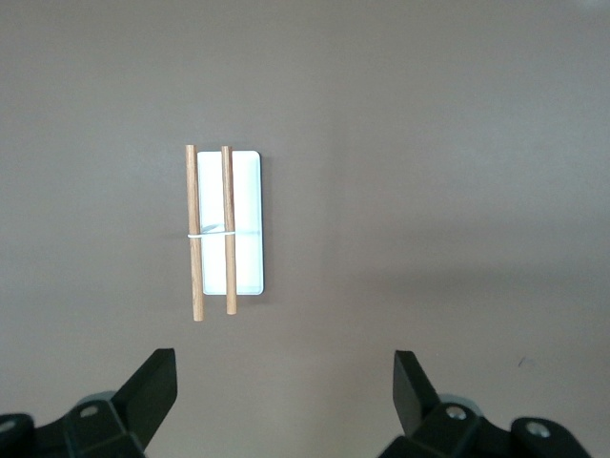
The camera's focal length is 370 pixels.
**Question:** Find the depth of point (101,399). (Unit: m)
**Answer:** ~0.123m

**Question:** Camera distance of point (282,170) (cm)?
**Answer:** ~61.3cm

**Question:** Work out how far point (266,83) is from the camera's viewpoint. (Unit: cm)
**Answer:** ~59.9cm

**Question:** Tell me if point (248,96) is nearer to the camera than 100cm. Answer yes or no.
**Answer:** yes

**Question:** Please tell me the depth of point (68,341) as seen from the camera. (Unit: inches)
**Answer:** ~25.9in

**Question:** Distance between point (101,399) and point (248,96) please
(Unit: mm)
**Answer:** ~554mm

